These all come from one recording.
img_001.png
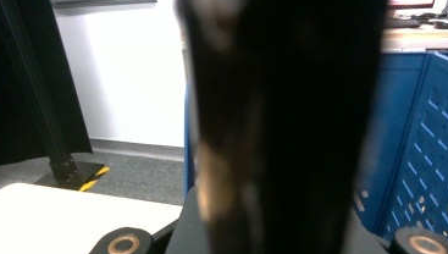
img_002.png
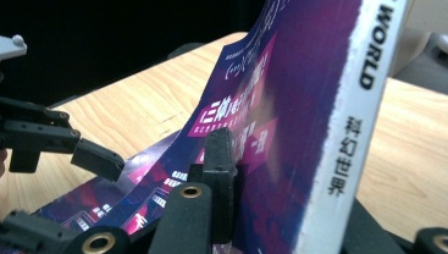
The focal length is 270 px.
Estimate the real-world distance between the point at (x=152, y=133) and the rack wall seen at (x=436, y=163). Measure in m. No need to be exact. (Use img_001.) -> About 1.6 m
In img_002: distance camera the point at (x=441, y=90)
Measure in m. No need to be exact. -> About 1.4 m
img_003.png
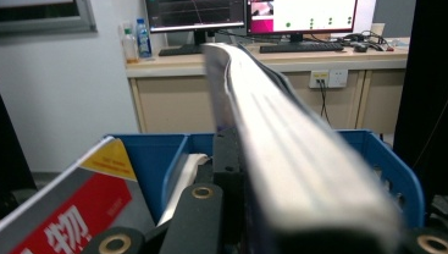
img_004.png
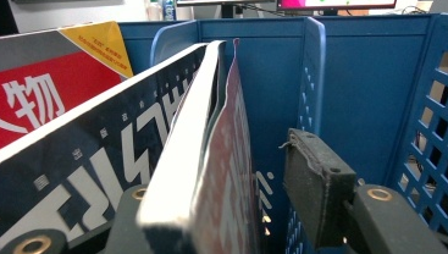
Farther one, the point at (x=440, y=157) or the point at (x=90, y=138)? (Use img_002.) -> The point at (x=90, y=138)
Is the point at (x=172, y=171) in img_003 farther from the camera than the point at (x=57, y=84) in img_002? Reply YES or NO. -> NO
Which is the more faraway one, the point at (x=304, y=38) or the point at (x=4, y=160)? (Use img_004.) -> The point at (x=304, y=38)
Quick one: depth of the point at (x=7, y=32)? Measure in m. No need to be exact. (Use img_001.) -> About 1.2 m
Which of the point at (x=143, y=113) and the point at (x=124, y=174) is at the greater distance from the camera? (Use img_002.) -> The point at (x=143, y=113)
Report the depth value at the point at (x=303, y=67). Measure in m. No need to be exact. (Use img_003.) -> About 1.3 m
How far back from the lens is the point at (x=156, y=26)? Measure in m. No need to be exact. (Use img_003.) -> About 1.6 m
